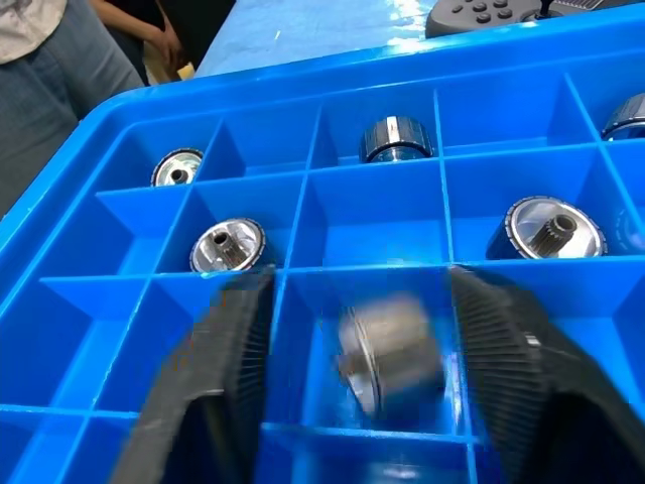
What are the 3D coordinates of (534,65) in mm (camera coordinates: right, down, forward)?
(83, -69, 148)

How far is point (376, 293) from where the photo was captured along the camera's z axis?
130 mm

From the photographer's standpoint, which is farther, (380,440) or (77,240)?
(77,240)

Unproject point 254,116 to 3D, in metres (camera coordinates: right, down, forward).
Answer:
(-0.029, -0.061, 0.187)

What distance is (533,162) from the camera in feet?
0.45

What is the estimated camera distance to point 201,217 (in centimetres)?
17.2

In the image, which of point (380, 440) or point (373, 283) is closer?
point (380, 440)

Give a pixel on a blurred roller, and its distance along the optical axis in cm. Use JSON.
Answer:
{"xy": [388, 353], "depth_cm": 10.8}

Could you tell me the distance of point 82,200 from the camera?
0.17 m

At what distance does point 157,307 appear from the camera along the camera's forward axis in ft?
0.46

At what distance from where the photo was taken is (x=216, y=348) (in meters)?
0.07

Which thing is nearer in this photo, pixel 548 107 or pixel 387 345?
pixel 387 345

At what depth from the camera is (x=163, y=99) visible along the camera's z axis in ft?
0.62

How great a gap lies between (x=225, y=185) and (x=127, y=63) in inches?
30.58

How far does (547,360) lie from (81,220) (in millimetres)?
182

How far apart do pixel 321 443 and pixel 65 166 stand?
159mm

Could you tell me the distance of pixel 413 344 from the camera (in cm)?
11.0

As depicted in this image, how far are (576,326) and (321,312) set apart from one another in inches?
3.34
